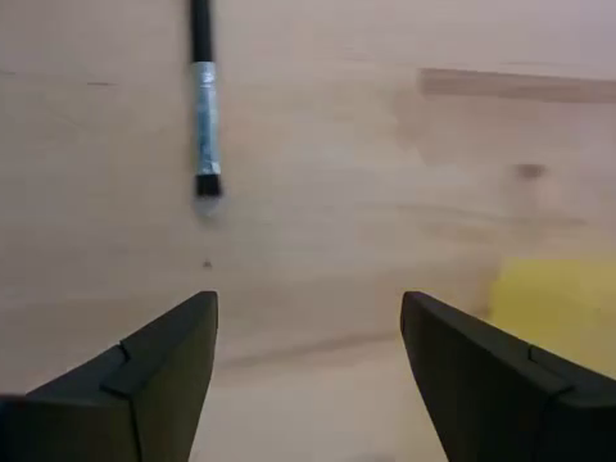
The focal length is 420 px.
distance camera the point at 67,252
14 centimeters.
Which is farther out, the point at 262,383 or the point at 203,366?
The point at 262,383.
Now find how far the point at 67,252 is from the point at 203,366.
9 centimeters.
State how much farther from the camera the point at 438,198 is than the point at 146,46.
6 centimeters.
What's the distance to the point at 415,413 from the camera position?
21 centimeters.
